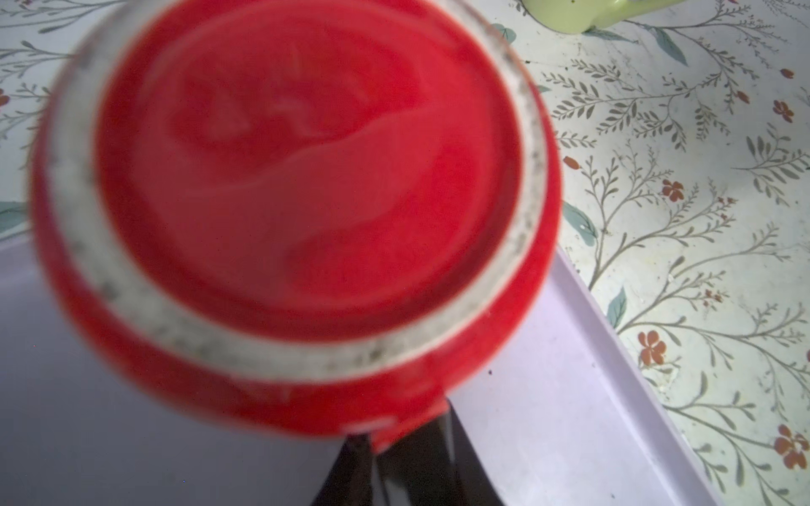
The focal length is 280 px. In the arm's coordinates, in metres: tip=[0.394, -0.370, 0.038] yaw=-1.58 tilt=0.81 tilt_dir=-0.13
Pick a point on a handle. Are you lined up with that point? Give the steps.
Handle: pixel (384, 431)
Where the gripper would land if lowered straight down: (396, 408)
Error right in the picture ≈ -0.008 m
Error up in the picture ≈ 0.002 m
Picture right, in the arm's axes = (cos(yaw), sin(yaw)) = (cos(-1.58), sin(-1.58)) = (-0.009, -1.000)
Picture up, in the arm's axes = (-sin(yaw), cos(yaw)) = (1.000, -0.009)
Move = error right · picture right + error up · picture up = -0.008 · (-0.009, -1.000) + 0.002 · (1.000, -0.009) = (0.002, 0.008) m
Target = tip + move = (0.394, -0.370) + (0.002, 0.008) = (0.396, -0.362) m
Distance to move = √(0.002² + 0.008²) = 0.008 m
Lined up (within 0.02 m)? 0.008 < 0.02, so yes
